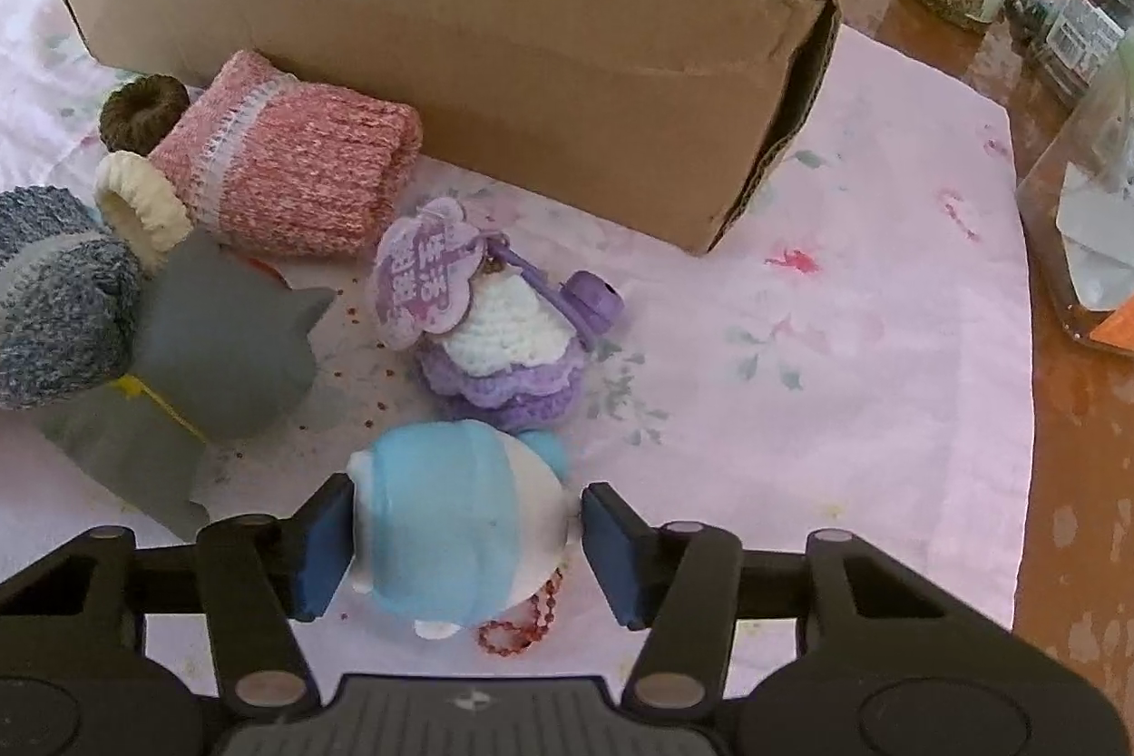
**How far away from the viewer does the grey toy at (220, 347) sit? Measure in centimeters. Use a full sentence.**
From where the picture was taken, the grey toy at (220, 347) is about 15.0 cm away.

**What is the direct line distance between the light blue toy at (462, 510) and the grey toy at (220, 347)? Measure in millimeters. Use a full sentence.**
A string stretched from the light blue toy at (462, 510) to the grey toy at (220, 347) would measure 71 mm.

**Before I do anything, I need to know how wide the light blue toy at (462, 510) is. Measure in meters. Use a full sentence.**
Edge to edge, the light blue toy at (462, 510) spans 0.041 m.

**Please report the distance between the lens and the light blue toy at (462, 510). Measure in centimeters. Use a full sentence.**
The light blue toy at (462, 510) is at a depth of 11.9 cm.

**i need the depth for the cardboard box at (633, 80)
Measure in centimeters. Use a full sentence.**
From the viewpoint of this photo, the cardboard box at (633, 80) is 16.5 cm away.

